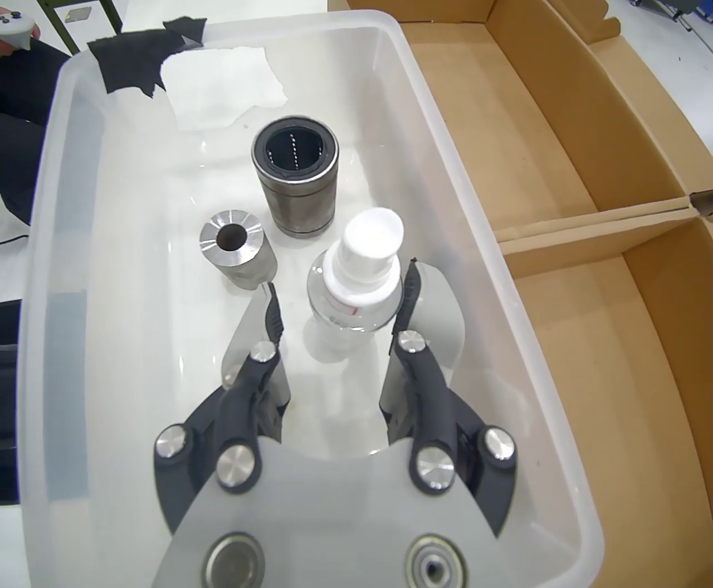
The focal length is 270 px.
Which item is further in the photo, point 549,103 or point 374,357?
point 549,103

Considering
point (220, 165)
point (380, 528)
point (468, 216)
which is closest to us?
point (380, 528)

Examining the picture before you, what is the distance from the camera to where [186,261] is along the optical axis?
0.651 ft

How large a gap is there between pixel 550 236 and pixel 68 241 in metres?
0.257

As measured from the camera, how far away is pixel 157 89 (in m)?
0.153

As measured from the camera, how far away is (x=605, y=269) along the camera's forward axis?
224mm

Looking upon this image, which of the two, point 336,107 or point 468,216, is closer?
point 468,216

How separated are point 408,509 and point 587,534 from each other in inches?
3.71

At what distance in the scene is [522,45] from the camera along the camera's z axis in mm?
274

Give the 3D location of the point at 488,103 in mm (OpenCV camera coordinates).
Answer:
(145, -193, 268)

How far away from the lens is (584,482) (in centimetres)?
8.9

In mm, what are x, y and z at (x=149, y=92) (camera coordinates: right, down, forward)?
(-125, -120, 153)

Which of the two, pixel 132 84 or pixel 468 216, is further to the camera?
pixel 132 84

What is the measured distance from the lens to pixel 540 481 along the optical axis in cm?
10.3

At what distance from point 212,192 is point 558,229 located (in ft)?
0.828

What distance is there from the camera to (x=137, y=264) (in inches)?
7.03

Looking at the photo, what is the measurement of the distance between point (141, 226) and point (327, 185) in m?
0.145

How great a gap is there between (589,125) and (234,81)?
1.011ft

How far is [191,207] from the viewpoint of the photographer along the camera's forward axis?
0.211m

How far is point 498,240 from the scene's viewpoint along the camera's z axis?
0.493 ft

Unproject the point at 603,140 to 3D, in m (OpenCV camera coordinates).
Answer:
(0.230, -0.134, 0.223)

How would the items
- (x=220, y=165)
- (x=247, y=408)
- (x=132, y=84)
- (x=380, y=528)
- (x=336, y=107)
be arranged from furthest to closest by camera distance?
1. (x=220, y=165)
2. (x=336, y=107)
3. (x=132, y=84)
4. (x=247, y=408)
5. (x=380, y=528)

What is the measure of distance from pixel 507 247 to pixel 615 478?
7.78 inches
